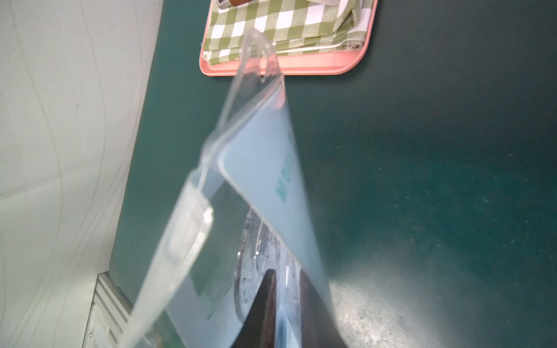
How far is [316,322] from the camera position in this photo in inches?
2.53

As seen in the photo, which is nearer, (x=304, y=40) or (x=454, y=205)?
(x=454, y=205)

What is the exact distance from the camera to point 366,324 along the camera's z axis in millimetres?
209

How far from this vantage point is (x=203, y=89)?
0.391 meters

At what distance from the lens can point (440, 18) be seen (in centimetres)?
20.5

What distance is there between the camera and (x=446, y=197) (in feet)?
0.615

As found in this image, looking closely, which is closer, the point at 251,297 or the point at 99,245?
the point at 251,297

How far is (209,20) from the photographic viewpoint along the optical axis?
0.376 meters

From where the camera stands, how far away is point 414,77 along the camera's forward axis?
0.211 metres

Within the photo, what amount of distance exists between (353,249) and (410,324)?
0.078 metres

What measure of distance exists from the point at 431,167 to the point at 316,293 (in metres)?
0.185

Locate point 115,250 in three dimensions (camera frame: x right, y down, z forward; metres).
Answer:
(-0.437, 0.195, 0.504)

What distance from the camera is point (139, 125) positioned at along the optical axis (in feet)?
1.679

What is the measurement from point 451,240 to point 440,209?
0.028m

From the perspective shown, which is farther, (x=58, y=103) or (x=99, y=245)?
(x=99, y=245)

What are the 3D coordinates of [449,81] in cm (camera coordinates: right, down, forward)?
(16.5, -8.2, 19.6)

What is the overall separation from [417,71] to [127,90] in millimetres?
607
